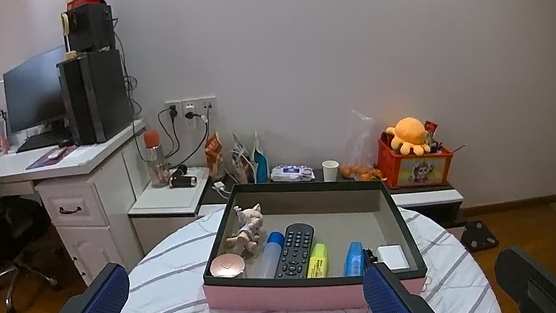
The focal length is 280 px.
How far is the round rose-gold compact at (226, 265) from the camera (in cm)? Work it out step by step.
Real size ≈ 4.4 cm
Opposite edges: (210, 265), (245, 265)
Size in the image = 245 - 210 = 35 px
Depth = focal length * real size / size in the image = 280 * 4.4 / 35 = 35.2 cm
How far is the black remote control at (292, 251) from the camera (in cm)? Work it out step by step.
Real size ≈ 4.1 cm
Opposite edges: (281, 249), (309, 255)
Size in the image = sqrt((309 - 281)^2 + (255 - 249)^2) = 29 px
Depth = focal length * real size / size in the image = 280 * 4.1 / 29 = 39.6 cm
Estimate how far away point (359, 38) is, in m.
1.059
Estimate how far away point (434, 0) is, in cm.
91.2
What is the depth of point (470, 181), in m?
1.290
